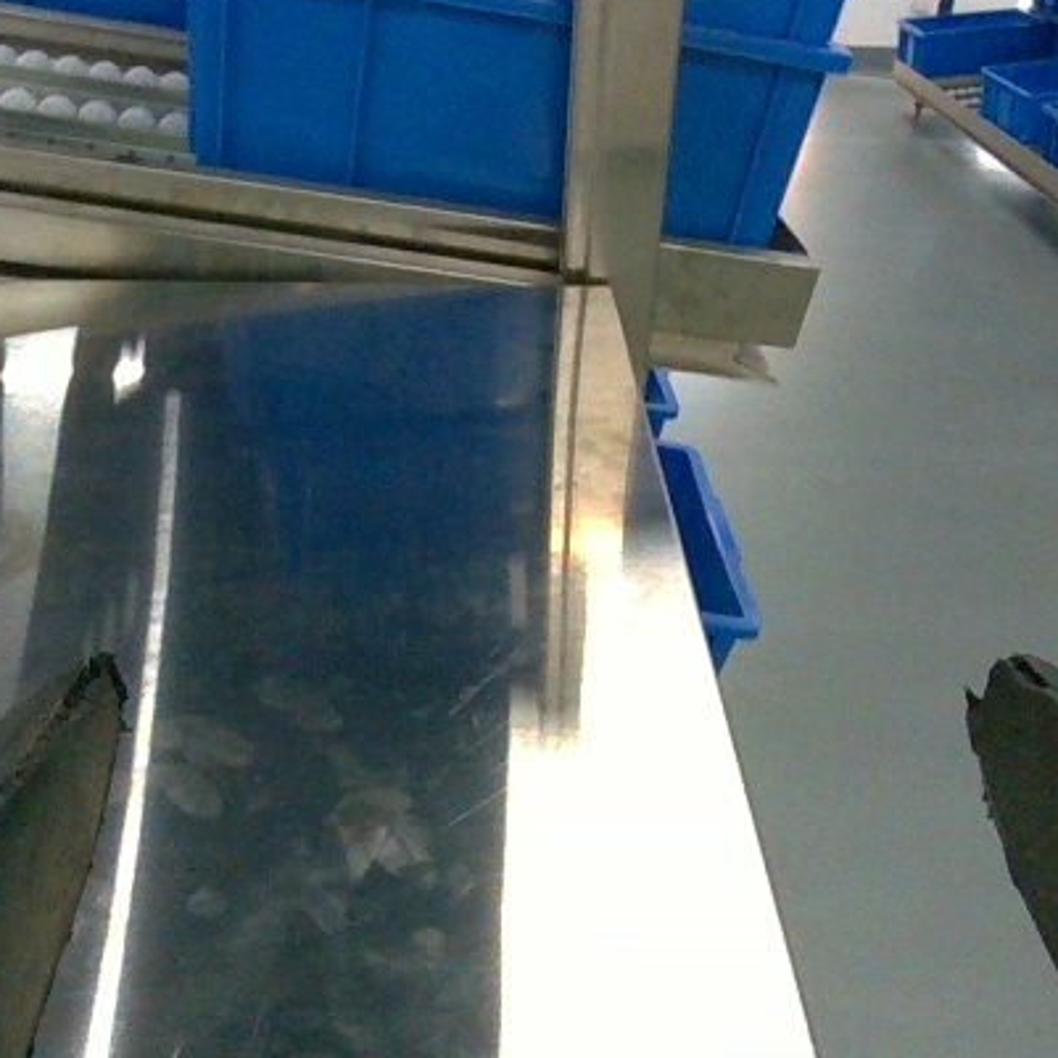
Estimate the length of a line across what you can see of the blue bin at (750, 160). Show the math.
True span: about 14.9 cm
Endpoints: (739, 243), (768, 39)
Span in pixels = sqrt((768 - 739)^2 + (243 - 39)^2) = 206 px
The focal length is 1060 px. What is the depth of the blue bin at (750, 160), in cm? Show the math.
Distance = focal length * true span / span in pixels = 1060 * 14.9 / 206 = 76.7 cm
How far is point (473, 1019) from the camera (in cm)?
28.5
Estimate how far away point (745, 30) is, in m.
0.732
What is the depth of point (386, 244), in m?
0.780
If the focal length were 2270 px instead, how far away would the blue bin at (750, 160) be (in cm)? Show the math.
Distance = focal length * true span / span in pixels = 2270 * 14.9 / 206 = 164.2 cm
